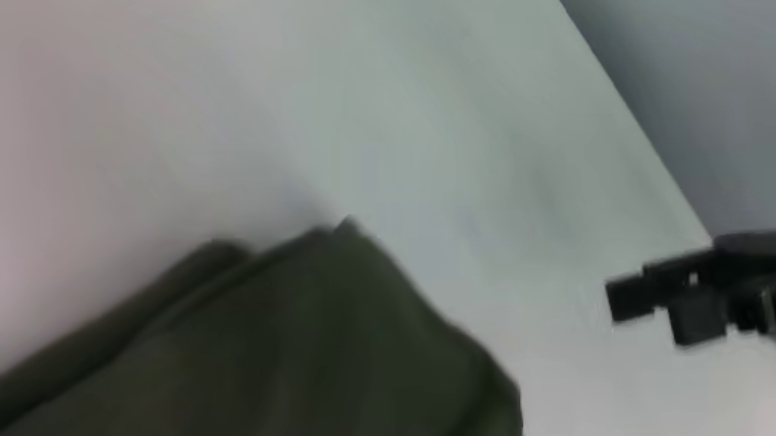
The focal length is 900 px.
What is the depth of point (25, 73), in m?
0.357
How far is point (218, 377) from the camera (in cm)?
30.5
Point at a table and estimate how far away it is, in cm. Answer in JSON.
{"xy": [293, 33], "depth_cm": 47.2}
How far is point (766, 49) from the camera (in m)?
0.651
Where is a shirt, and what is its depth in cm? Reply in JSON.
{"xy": [278, 371], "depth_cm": 31.8}
